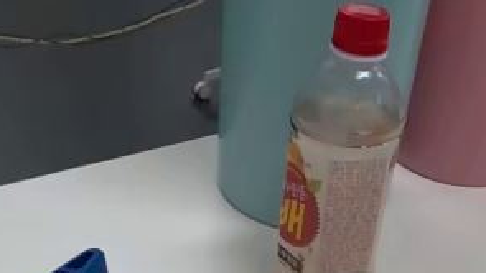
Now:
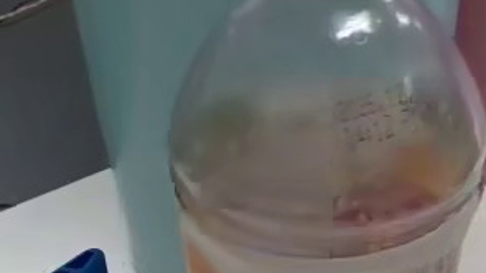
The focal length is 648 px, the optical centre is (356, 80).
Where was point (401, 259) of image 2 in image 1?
[368, 154]
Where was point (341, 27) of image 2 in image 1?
[359, 75]
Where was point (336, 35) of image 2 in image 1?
[357, 77]
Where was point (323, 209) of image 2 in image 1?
[345, 131]
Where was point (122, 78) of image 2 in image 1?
[248, 83]
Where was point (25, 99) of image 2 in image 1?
[51, 95]
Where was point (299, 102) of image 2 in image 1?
[342, 96]
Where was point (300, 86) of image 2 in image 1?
[344, 91]
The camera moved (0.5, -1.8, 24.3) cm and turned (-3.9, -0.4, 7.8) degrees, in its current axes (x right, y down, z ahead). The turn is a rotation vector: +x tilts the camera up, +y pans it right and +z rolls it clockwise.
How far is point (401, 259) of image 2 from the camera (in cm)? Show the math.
In image 1: (368, 154)
Lens distortion: small
Corrected for the turn = (368, 154) rotated by (3.9, 0.4, -7.8) degrees = (379, 107)
Shift in y = 107 - 259 = -152 px
Pixels from centre = 107 - 80 = 27 px
Depth = (focal length * move down - pixels from centre * move ahead) / shift = (648 * (-1.8) - 27 * 24.3) / (-152) = (-1166.4 - 656.1) / (-152) = -1822.5 / (-152) = 12.0 cm
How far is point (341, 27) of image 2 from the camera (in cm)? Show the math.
In image 1: (359, 75)
Lens distortion: small
Corrected for the turn = (359, 75) rotated by (3.9, 0.4, -7.8) degrees = (360, 30)
Shift in x = 360 - 341 = 19 px
Pixels from centre = 360 - 356 = 4 px
Depth = (focal length * move right - pixels from centre * move ahead) / shift = (648 * 0.5 - 4 * 24.3) / 19 = (324 - 97.2) / 19 = 226.8 / 19 = 11.9 cm
